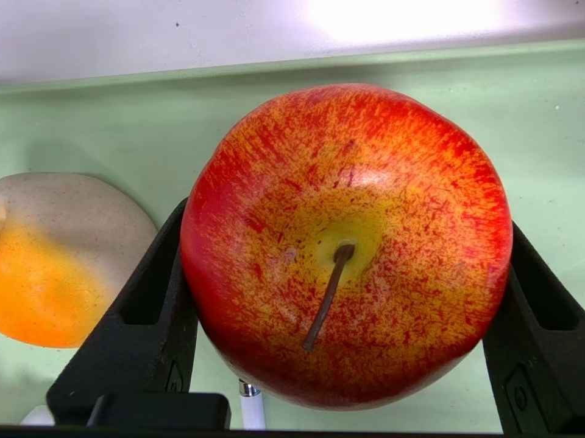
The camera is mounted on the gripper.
Say how far the red apple located at (346, 243) is from pixel (169, 191). Answer in a sentence. Answer: I get 10.3 centimeters.
What is the depth value of the red apple located at (346, 243)? Answer in a sentence. Answer: That's 7.3 centimeters.
What's the distance from my viewpoint to pixel (583, 148)? Answer in a sentence. Answer: I'd say 12.5 centimeters.
is the camera less than 30 centimeters away from pixel (169, 191) Answer: Yep.
nearer the camera? pixel (45, 227) or pixel (104, 90)
Answer in a sentence. Answer: I'd say pixel (45, 227).
How much larger is the depth of pixel (153, 219) than that of pixel (334, 31)? Answer in a sentence. Answer: Pixel (153, 219) is farther by 2.5 centimeters.
